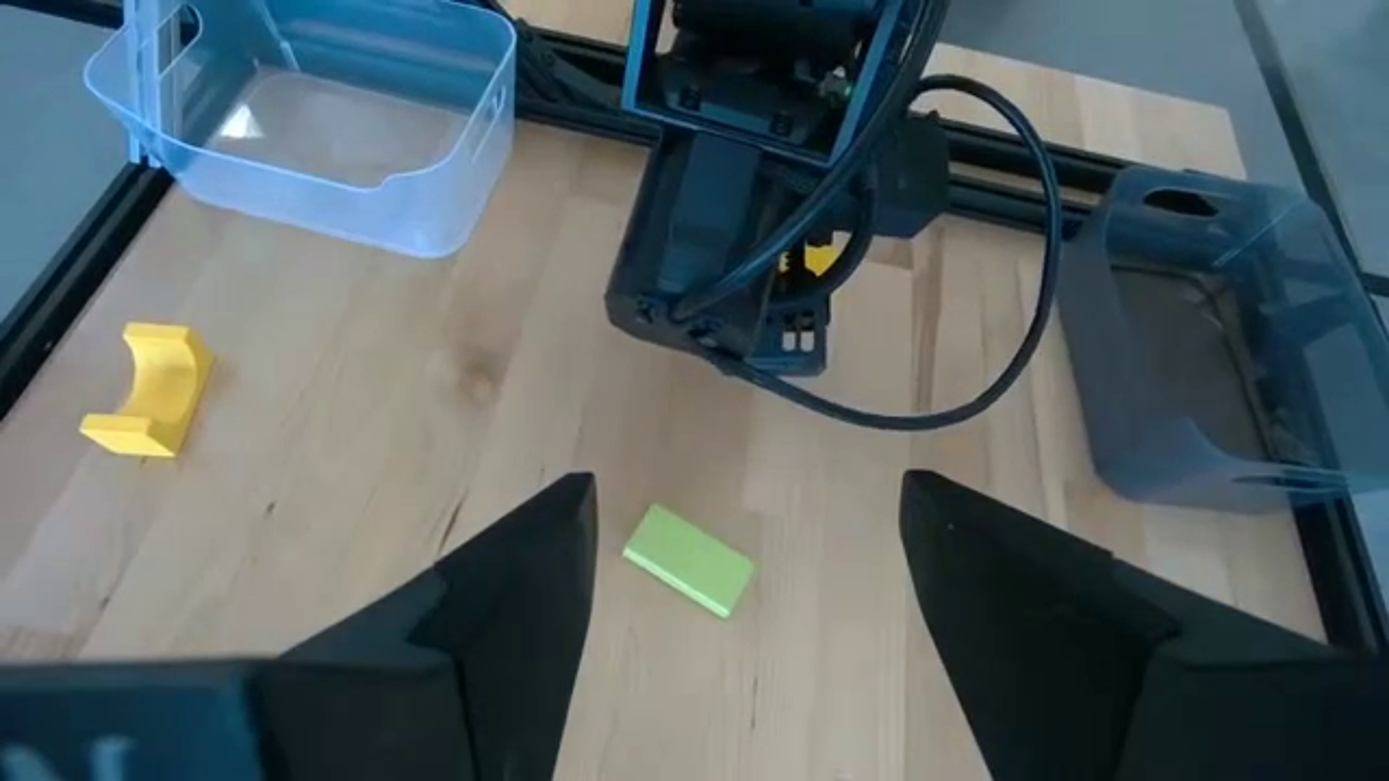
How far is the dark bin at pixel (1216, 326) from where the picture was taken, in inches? Around 19.0 in.
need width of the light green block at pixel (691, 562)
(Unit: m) Somewhere near 0.031 m.
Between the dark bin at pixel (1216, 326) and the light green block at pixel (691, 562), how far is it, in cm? Best guess: 40.9 cm.
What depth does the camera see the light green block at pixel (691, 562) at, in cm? About 35.1 cm.
